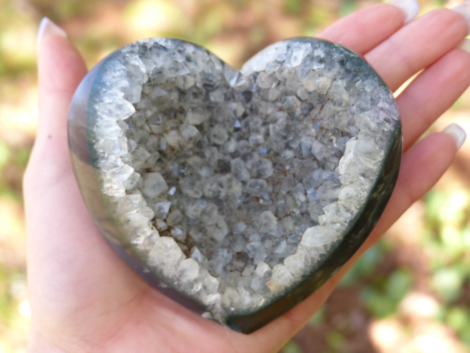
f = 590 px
Going straight from the crystal geode heart at <235, 169> to the spot at pixel <338, 182> covers 1.4 inches.
The range from the camera to the spot at pixel <338, 182> is 7.1 inches.
The spot at pixel <116, 301> lies at roughly 7.5 inches from the camera.
The crystal geode heart is at a depth of 7.7 inches.
As the crow flies, the spot at pixel <289, 172> to the spot at pixel <337, 53> is 1.6 inches.
The spot at pixel <337, 53> has a depth from the camera of 7.1 inches.
